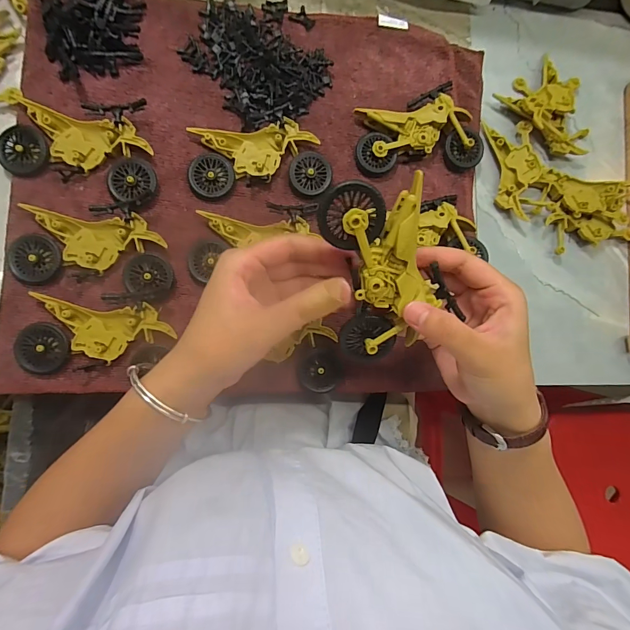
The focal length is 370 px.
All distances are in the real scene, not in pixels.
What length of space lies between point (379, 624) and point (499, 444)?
0.135 meters

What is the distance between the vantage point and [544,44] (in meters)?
0.370

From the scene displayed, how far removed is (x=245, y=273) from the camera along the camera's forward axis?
8.62 inches

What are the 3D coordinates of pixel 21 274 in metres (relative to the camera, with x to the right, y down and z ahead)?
(-0.223, -0.031, 0.278)

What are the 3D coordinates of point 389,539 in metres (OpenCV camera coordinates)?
(0.043, 0.128, 0.208)

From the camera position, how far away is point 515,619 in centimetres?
18.2

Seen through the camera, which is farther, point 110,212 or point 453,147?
point 453,147

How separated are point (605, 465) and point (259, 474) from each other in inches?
30.01

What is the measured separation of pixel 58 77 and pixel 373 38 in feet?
0.902

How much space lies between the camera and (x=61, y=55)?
0.293 meters

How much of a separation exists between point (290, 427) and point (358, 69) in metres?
0.347

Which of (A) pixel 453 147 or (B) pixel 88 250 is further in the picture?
(A) pixel 453 147

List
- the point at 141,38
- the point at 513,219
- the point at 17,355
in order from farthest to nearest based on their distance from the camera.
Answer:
1. the point at 513,219
2. the point at 141,38
3. the point at 17,355

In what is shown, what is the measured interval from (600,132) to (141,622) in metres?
0.536

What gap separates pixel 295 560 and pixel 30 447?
327 millimetres

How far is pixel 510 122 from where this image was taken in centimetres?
36.3

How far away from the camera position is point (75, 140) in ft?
0.946

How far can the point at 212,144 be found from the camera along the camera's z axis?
0.306 metres

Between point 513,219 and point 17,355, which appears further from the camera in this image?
point 513,219

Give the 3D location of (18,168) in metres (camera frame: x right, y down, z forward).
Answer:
(-0.231, -0.114, 0.284)

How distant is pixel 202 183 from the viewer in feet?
0.995

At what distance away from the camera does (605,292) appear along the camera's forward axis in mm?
368

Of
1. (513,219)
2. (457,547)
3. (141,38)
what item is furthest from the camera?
(513,219)
